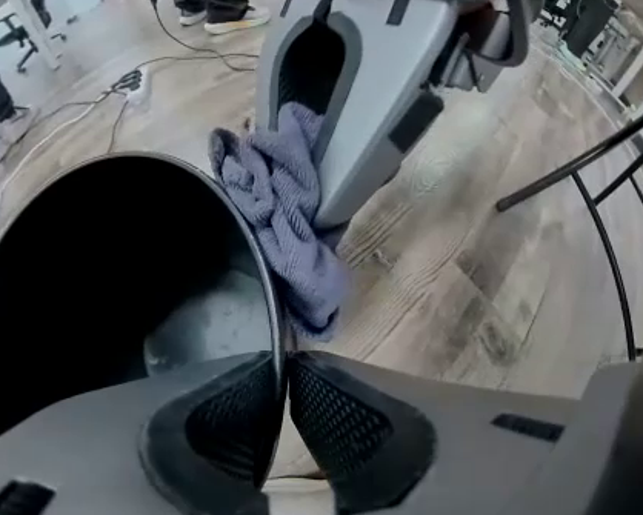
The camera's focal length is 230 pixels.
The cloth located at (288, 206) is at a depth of 86 millimeters.
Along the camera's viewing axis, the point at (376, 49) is 60 millimeters out.
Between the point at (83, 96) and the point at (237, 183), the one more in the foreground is the point at (237, 183).
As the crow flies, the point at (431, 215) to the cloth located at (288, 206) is 386 millimeters.
